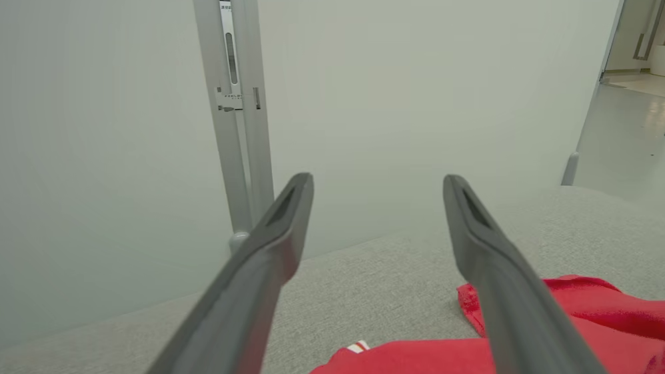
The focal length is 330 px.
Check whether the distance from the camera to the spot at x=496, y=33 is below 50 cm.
no
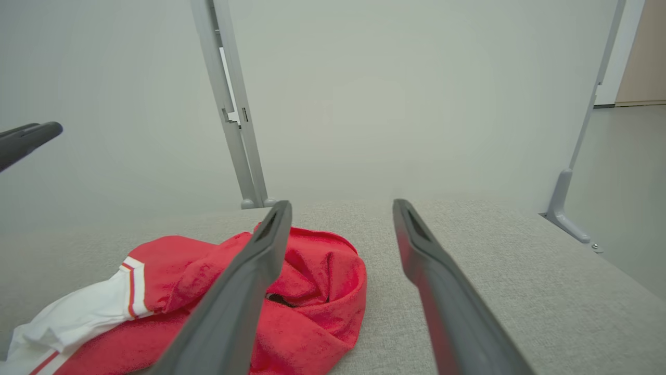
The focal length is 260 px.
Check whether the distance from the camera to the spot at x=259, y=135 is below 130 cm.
yes
